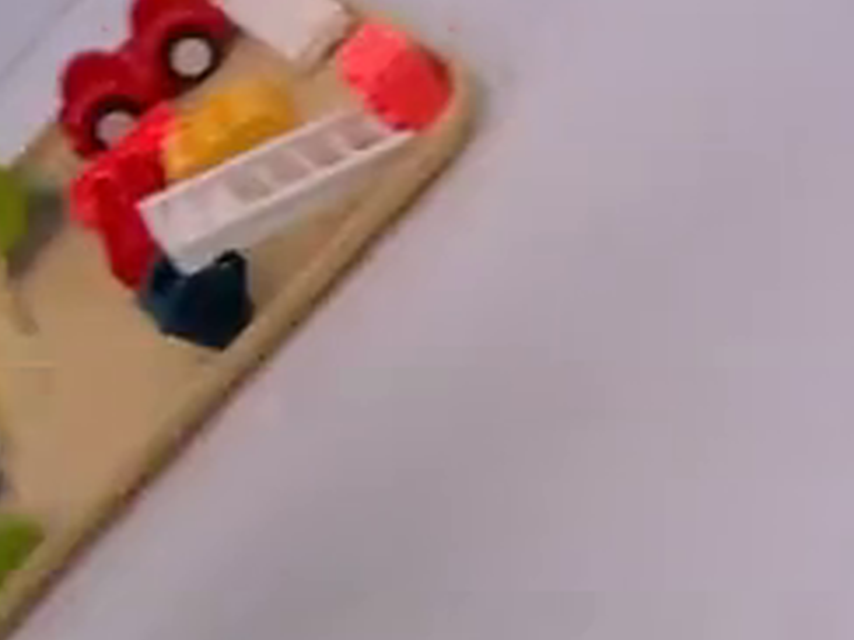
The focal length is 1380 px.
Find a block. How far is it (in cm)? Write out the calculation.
Location: (246, 110)
Edge pixels: (162, 151), (289, 92)
Apparent span = sqrt((289 - 162)^2 + (151 - 92)^2) = 140 px
Real span ≈ 6.0 cm
Depth = focal length * real span / apparent span = 1380 * 6.0 / 140 = 59.1 cm
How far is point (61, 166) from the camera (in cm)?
68.7
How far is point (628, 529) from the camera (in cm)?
37.5
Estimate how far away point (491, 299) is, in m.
0.455
